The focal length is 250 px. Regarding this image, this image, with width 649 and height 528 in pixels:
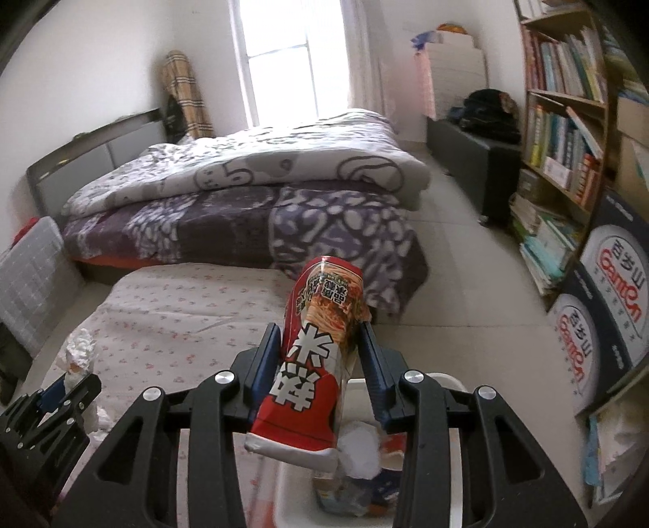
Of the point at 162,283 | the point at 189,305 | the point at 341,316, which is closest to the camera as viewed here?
the point at 341,316

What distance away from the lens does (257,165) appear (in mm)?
583

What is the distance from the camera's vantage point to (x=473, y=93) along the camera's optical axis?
1066mm

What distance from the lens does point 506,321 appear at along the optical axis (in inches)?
23.29

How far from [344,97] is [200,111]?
5.121 ft

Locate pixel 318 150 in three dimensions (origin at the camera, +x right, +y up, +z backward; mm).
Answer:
(-2, 275, -536)

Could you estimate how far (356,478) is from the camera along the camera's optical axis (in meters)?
0.303

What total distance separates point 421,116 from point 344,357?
2.454 m

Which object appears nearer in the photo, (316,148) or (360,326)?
(360,326)

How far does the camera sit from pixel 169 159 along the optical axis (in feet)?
4.665

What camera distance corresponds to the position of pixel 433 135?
1702 mm

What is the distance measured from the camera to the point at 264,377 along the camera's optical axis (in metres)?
0.084

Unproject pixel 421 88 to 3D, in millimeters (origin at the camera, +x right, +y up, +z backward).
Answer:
(878, 1556, -1609)

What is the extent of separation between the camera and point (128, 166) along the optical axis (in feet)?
4.529

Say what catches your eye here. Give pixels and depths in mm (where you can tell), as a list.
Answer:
- white bin [456, 497]
- red noodle packet [314, 362]: 89 mm

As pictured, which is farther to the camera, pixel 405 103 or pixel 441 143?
pixel 405 103

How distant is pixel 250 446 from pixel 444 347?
0.644m

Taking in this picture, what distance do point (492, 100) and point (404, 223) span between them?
1.246 m
